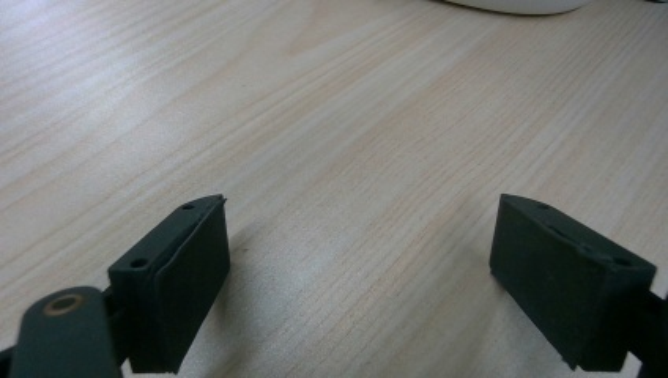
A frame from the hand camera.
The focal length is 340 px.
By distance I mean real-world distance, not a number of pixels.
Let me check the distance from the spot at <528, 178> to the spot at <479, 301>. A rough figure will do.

2 inches.

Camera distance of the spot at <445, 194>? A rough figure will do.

5 inches.

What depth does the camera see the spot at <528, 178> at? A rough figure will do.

5 inches.

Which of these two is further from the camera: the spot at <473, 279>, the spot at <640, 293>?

The spot at <473, 279>.

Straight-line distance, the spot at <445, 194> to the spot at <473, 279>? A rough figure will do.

1 inch.

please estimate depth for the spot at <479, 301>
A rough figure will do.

4 inches.

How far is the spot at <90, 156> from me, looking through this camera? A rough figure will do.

5 inches.

